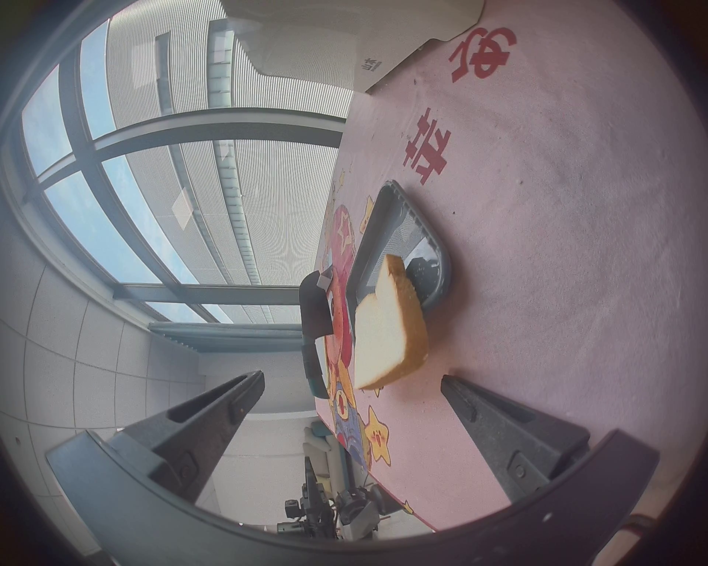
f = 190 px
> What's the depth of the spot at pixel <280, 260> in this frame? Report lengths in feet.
4.5
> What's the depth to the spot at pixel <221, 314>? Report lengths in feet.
6.8
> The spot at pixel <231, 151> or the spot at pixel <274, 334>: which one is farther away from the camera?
spot at pixel <274, 334>
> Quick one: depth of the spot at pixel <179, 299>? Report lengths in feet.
4.6
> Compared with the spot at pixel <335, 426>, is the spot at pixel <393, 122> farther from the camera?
No
